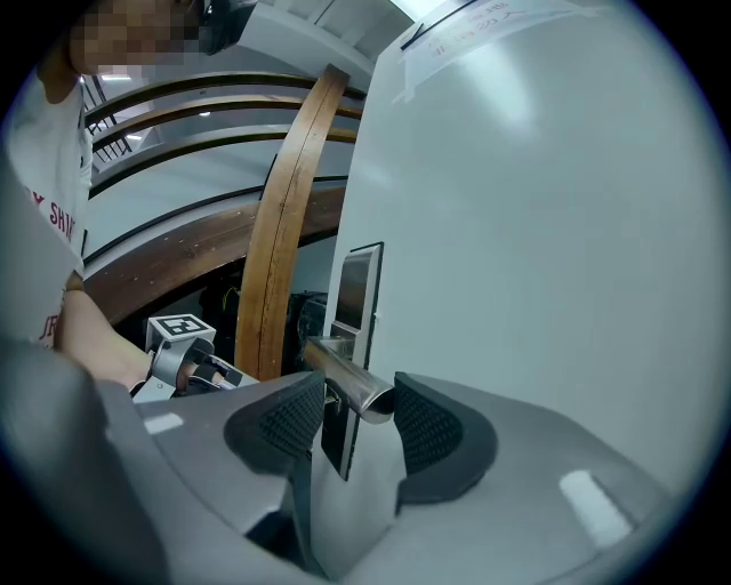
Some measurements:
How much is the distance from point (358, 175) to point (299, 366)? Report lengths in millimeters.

1145 mm

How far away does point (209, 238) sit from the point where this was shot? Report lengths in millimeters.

491 mm

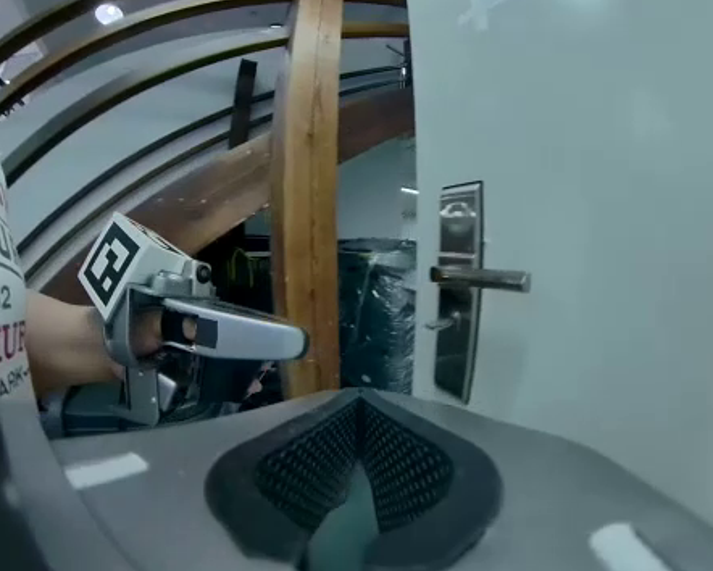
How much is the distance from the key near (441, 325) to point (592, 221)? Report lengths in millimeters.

252 mm

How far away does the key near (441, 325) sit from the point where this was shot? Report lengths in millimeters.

373 mm

